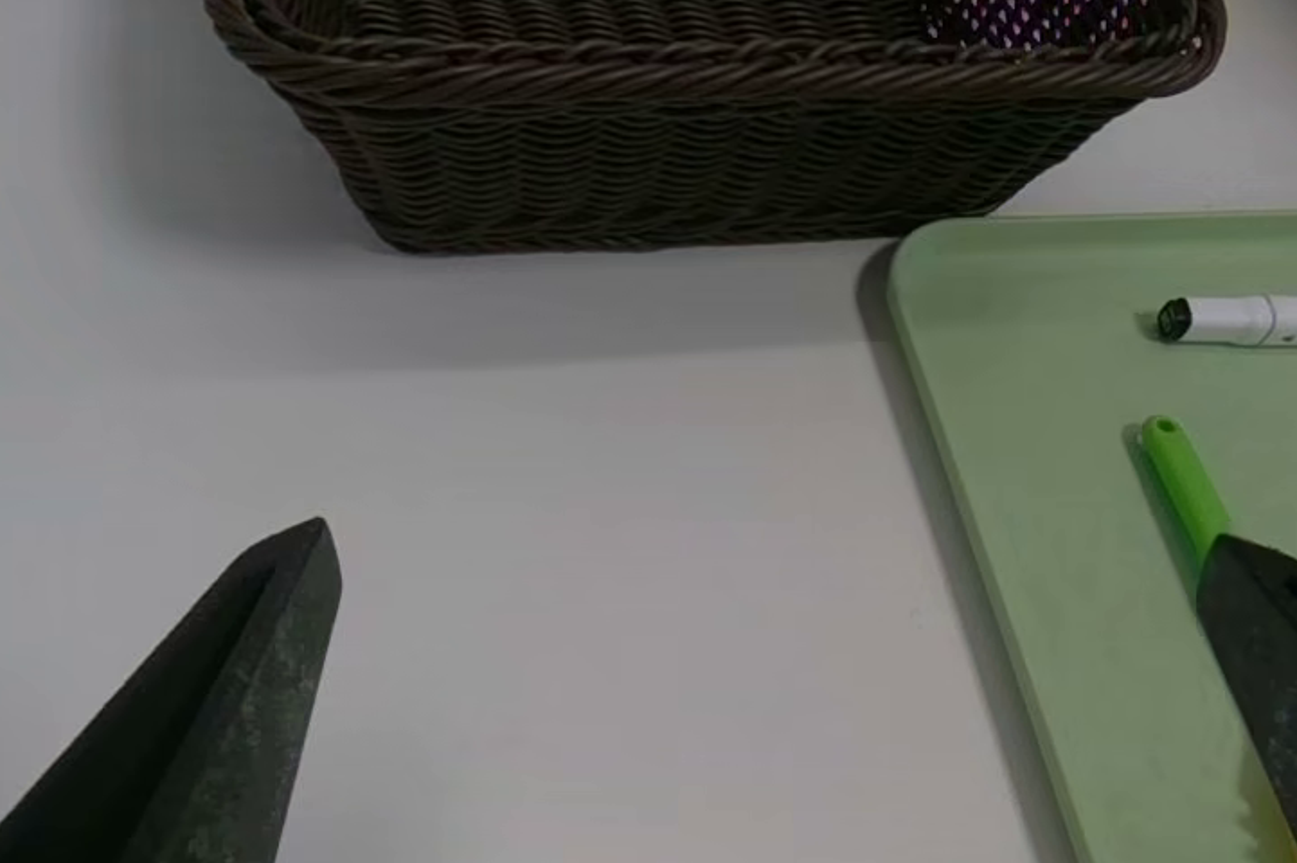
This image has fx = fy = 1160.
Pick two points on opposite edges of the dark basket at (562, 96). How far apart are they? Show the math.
True size ≈ 24.5 cm
Opposite edges: (285, 98), (1143, 98)
Size in the image = 1143 - 285 = 858 px
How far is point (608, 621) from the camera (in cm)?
33.3
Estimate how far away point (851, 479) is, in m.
0.37
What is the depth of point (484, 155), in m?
0.34
